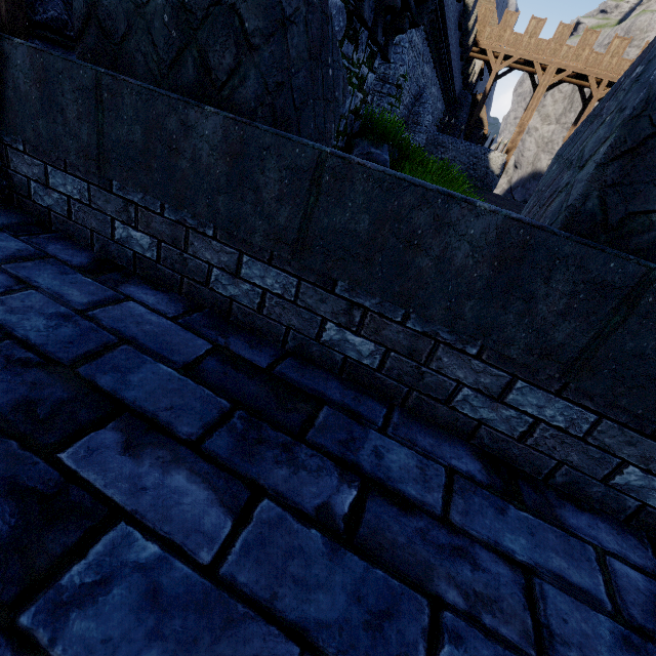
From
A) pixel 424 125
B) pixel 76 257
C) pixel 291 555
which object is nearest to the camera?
pixel 291 555

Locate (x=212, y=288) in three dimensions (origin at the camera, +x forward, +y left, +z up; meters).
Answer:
(1.96, 0.69, 0.24)

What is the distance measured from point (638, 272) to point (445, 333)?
709 mm

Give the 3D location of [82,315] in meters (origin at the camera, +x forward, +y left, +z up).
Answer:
(1.63, 1.22, 0.06)

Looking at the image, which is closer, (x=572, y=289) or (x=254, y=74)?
(x=572, y=289)

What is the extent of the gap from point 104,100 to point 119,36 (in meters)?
0.49

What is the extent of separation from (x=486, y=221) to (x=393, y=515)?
119 cm

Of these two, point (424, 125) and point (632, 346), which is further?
point (424, 125)

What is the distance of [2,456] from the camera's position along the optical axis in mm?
999

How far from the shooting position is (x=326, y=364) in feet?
6.07

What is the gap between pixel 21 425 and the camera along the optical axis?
3.61 feet

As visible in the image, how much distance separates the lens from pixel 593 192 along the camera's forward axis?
137cm

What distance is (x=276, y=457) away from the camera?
1271 mm

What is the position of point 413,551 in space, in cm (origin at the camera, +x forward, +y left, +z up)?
(112, -29, -77)

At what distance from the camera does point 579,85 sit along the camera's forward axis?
27.6 meters

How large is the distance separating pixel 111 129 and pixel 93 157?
0.23 meters

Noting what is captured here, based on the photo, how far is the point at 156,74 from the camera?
190cm

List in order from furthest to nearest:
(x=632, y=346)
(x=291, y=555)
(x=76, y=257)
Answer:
(x=76, y=257) > (x=632, y=346) > (x=291, y=555)

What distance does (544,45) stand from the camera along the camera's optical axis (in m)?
25.6

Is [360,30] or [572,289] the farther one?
[360,30]

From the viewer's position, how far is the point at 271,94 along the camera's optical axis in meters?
1.84

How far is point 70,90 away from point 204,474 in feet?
7.22

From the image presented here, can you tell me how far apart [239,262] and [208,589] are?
1.44 metres
